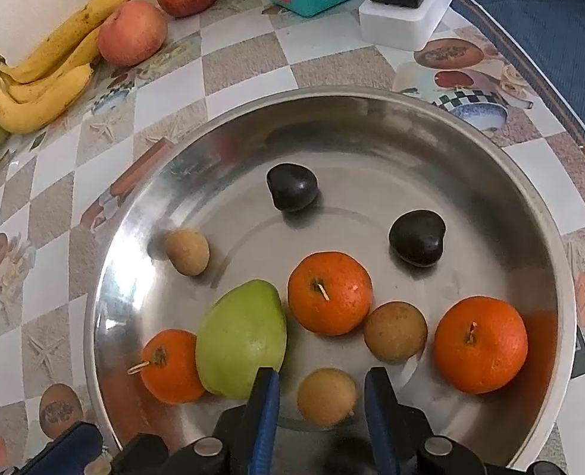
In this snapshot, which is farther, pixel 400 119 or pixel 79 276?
pixel 79 276

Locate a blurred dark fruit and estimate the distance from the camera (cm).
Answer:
(350, 462), 14.0 cm

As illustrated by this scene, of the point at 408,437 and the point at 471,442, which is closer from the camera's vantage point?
the point at 408,437

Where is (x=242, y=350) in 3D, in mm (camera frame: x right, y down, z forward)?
(-21, 45, 142)

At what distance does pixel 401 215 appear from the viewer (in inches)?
7.21

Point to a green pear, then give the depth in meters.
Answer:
(243, 340), 0.143 meters

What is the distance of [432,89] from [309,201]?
115 millimetres

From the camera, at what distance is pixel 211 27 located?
31.6 cm

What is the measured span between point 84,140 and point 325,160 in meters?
0.235

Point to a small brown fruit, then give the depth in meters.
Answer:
(327, 395), 0.120 meters

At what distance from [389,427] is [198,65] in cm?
30.6

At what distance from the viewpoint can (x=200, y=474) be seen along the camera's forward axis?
2.52 inches

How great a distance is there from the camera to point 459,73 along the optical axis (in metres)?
0.216

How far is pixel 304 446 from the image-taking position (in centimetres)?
14.9

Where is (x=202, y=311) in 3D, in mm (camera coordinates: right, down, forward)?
(-49, 39, 192)

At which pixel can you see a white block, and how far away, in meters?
(396, 25), 0.222 meters

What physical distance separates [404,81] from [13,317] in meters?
0.356

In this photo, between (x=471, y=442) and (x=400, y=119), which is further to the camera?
(x=400, y=119)

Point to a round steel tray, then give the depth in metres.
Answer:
(529,210), 0.135 metres

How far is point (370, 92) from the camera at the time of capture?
0.183 metres

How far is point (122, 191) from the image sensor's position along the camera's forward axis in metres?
0.250

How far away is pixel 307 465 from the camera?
145mm
